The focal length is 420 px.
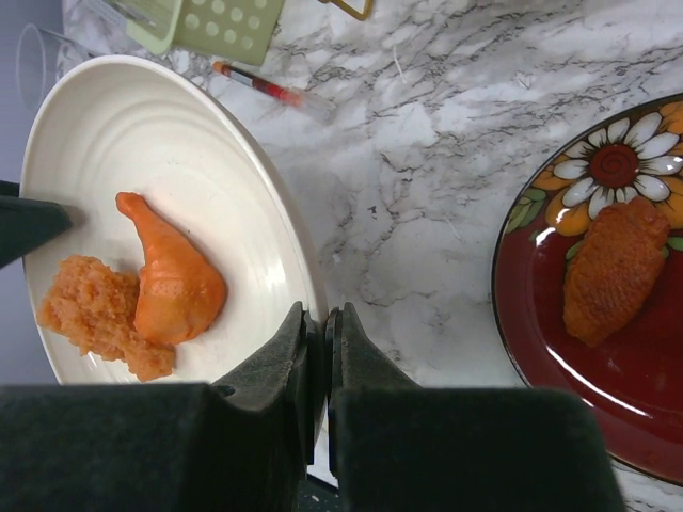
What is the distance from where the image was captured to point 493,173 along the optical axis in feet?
0.75

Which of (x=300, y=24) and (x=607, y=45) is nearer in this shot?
(x=607, y=45)

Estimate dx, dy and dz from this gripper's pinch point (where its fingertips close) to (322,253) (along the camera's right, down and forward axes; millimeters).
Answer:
(-10, -24, 161)

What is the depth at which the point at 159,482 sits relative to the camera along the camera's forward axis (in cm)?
2.9

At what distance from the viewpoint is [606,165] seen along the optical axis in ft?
0.61

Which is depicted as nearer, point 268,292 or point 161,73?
point 161,73

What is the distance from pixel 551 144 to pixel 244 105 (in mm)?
247

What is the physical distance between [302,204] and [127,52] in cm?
32.8

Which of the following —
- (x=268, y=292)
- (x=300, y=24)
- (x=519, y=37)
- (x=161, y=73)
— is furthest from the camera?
(x=300, y=24)

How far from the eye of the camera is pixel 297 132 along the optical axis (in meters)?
0.32

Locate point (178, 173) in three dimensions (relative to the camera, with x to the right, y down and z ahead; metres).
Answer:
(-0.074, -0.038, 0.187)

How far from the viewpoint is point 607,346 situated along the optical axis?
0.19 m

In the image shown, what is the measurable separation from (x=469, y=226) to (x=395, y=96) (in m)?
0.10

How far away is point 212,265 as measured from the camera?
0.613 ft

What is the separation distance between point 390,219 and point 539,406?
0.24 m

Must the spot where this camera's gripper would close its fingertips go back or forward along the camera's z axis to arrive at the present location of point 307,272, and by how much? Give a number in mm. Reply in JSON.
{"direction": "back", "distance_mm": 28}

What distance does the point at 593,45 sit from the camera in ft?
0.64

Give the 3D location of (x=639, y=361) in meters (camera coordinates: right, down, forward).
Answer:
(0.132, 0.046, 0.185)

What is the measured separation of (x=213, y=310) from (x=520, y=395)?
0.536 feet

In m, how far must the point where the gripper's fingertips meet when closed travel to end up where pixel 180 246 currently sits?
0.07

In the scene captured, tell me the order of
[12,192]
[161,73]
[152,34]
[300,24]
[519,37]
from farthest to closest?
[300,24] > [152,34] > [12,192] > [519,37] > [161,73]

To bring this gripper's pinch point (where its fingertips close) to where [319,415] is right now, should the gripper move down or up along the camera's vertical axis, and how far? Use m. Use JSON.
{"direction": "down", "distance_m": 0.026}

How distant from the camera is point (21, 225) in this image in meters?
0.20

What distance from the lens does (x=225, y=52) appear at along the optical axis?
303mm

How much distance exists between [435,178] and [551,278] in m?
0.09

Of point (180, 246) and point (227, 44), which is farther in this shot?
point (227, 44)

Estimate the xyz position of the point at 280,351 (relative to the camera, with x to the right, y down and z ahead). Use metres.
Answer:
(-0.015, 0.022, 0.098)
